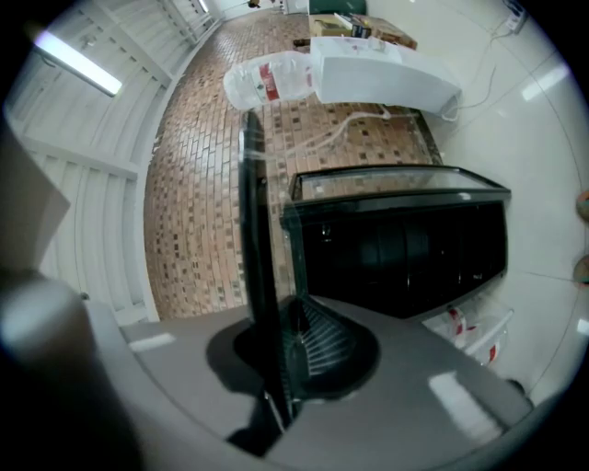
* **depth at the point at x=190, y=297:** 78.0 cm
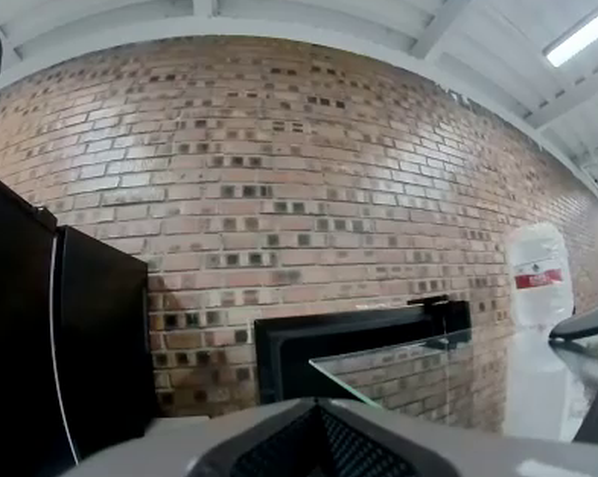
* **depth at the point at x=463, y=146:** 113.1 cm
